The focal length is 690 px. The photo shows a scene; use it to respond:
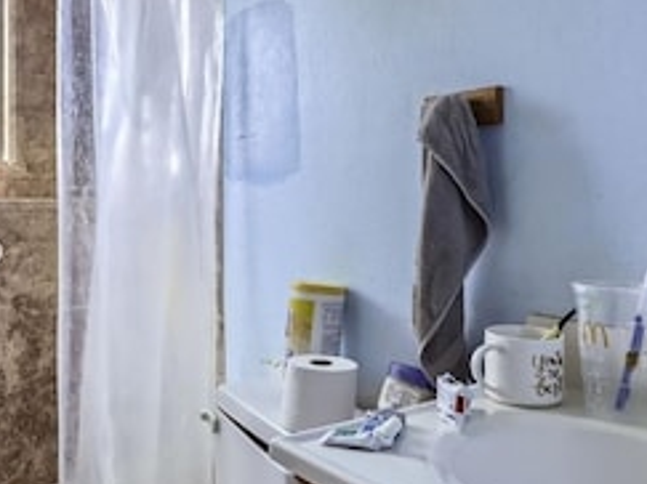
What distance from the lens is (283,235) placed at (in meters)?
1.49

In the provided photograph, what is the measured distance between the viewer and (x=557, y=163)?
3.18 feet

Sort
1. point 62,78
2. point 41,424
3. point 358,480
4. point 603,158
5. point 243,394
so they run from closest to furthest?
1. point 358,480
2. point 603,158
3. point 243,394
4. point 62,78
5. point 41,424

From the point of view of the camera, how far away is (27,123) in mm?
2175

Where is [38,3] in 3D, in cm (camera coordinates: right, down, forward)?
(-95, -79, 216)

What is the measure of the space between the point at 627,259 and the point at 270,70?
894mm

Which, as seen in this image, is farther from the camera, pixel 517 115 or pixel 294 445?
pixel 517 115

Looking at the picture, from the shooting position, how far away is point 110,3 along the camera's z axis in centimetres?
144

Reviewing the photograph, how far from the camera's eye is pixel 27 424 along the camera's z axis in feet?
6.77

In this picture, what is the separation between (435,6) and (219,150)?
2.28ft

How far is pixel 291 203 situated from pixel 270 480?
2.03 ft

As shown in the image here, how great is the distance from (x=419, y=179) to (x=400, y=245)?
4.9 inches

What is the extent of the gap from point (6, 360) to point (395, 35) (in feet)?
5.03

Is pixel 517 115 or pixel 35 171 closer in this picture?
pixel 517 115

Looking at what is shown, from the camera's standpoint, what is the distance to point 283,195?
4.88 ft

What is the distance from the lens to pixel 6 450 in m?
2.02

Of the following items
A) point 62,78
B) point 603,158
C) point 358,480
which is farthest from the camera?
point 62,78

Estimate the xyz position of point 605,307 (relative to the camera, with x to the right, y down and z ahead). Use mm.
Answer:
(337, 78, 874)

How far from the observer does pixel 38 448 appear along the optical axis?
209 cm

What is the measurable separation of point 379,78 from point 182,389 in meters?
0.82

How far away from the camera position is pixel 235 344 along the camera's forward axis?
1.68 m

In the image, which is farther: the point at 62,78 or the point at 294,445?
the point at 62,78

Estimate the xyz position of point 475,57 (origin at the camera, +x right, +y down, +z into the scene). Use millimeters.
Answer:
(226, -285, 1067)
